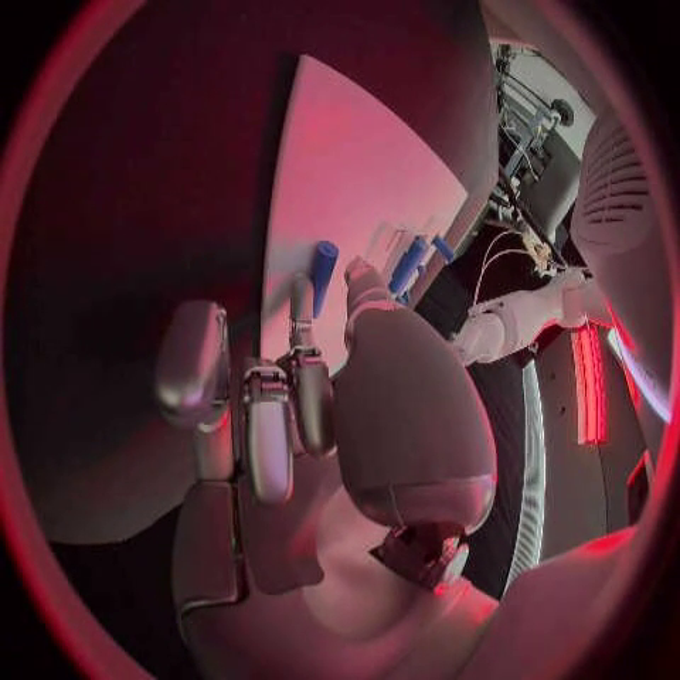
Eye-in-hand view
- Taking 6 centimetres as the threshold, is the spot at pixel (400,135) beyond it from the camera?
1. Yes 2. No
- 1. Yes
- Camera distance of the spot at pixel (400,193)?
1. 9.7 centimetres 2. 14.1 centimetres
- 2. 14.1 centimetres
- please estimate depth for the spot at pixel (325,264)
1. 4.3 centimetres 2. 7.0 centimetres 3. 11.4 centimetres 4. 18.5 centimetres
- 3. 11.4 centimetres
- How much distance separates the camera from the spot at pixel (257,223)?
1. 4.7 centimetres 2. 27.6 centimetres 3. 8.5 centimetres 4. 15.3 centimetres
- 3. 8.5 centimetres
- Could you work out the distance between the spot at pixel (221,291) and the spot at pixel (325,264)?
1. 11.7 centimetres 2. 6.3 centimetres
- 2. 6.3 centimetres
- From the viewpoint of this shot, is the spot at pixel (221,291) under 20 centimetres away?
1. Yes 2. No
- 1. Yes
